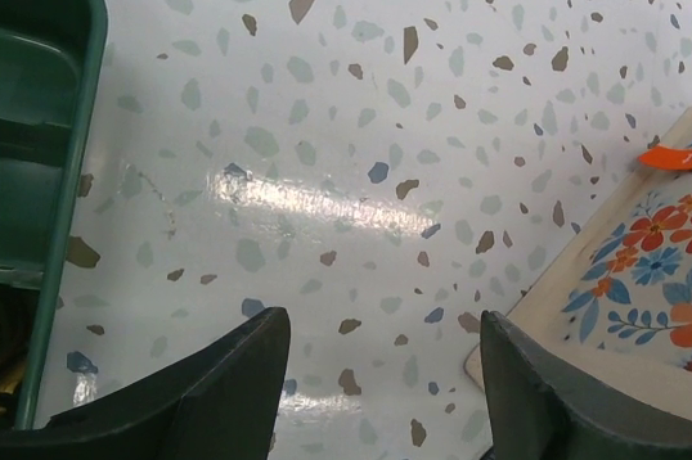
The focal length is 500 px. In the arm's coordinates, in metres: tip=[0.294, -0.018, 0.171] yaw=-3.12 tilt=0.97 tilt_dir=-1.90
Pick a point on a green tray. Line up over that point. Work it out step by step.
Green tray: pixel (49, 19)
Going straight down, the gripper lands at: (269, 287)
Gap right in the image ≈ -0.105 m
Gap up in the image ≈ 0.123 m
Image right, in the arm's axes = (cos(yaw), sin(yaw)) = (cos(-3.12), sin(-3.12)) = (-1.000, -0.022)
Image up, in the arm's axes = (-sin(yaw), cos(yaw)) = (0.022, -1.000)
Move = gap right · image right + gap up · image up = -0.105 · (-1.000, -0.022) + 0.123 · (0.022, -1.000) = (0.108, -0.121) m
Target = tip + move = (0.294, -0.018) + (0.108, -0.121) = (0.402, -0.139) m
Distance to move = √(0.108² + (-0.121)²) = 0.162 m
Already lined up (within 0.02 m)? 0.162 ≥ 0.02, so no
